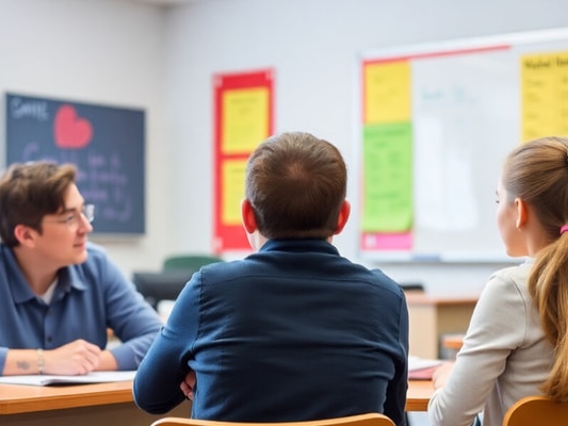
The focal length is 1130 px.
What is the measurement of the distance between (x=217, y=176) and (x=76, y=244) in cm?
445

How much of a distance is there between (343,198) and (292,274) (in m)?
0.16

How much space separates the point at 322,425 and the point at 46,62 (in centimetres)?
561

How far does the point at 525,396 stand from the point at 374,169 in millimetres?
4530

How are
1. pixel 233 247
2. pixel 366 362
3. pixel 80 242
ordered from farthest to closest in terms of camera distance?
pixel 233 247 → pixel 80 242 → pixel 366 362

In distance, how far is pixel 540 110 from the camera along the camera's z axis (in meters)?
5.83

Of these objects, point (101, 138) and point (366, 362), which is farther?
point (101, 138)

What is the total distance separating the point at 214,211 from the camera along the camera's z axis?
23.9 ft

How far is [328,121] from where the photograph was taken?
6712 millimetres

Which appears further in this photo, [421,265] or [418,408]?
[421,265]

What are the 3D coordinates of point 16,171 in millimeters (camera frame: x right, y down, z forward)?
(-673, -103, 2860)

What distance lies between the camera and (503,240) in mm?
2107

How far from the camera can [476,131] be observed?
605 centimetres

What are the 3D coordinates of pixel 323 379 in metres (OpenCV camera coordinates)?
(0.06, 0.25, 1.71)

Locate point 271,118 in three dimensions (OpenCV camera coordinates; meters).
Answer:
(-0.08, -0.58, 7.02)

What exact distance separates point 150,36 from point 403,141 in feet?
6.90

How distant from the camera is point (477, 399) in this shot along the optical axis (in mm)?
1945

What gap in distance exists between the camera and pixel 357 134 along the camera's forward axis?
6.53m

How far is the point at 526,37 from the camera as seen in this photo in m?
5.89

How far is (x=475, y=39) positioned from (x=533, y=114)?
54 centimetres

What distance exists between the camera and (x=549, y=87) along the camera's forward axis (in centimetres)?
579

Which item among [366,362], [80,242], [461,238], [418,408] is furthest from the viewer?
[461,238]

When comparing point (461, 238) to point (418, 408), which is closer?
point (418, 408)
